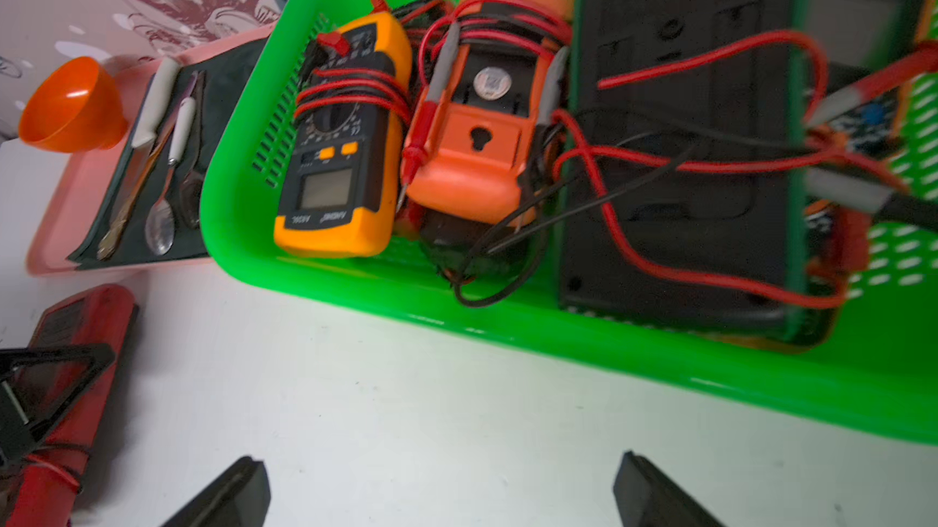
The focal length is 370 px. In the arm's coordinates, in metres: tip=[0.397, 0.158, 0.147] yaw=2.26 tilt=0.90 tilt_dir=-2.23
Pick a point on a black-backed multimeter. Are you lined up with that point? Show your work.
Black-backed multimeter: at (336, 209)
Spot straight below the gripper: (501, 453)
Error right in the image ≈ -0.072 m
Error up in the image ≈ 0.114 m
Image right, in the arm's axes = (cos(yaw), sin(yaw)) = (cos(2.26), sin(2.26)) = (-0.636, 0.772)
Image up, in the arm's axes = (-sin(yaw), cos(yaw)) = (-0.772, -0.636)
Move = error right * image right + error up * image up = -0.072 * (-0.636, 0.772) + 0.114 * (-0.772, -0.636) = (-0.042, -0.128) m
New position = tip + move = (0.397, 0.158) + (-0.042, -0.128) = (0.355, 0.030) m
Length of the move = sqrt((-0.042)^2 + (-0.128)^2) = 0.135 m
Lined up (within 0.02 m)? 0.135 >= 0.02, so no
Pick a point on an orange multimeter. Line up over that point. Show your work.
Orange multimeter: at (481, 135)
Spot straight below the gripper: (501, 453)
Error right in the image ≈ 0.008 m, after correcting for the viewing angle (in raw pixels, the point is left of the landing spot)
Error up in the image ≈ 0.146 m
Image right, in the arm's axes = (cos(yaw), sin(yaw)) = (cos(2.26), sin(2.26)) = (-0.636, 0.772)
Image up, in the arm's axes = (-sin(yaw), cos(yaw)) = (-0.772, -0.636)
Move = error right * image right + error up * image up = 0.008 * (-0.636, 0.772) + 0.146 * (-0.772, -0.636) = (-0.118, -0.087) m
New position = tip + move = (0.397, 0.158) + (-0.118, -0.087) = (0.279, 0.071) m
Length of the move = sqrt((-0.118)^2 + (-0.087)^2) = 0.147 m
Lined up already (within 0.02 m)? 0.147 >= 0.02, so no
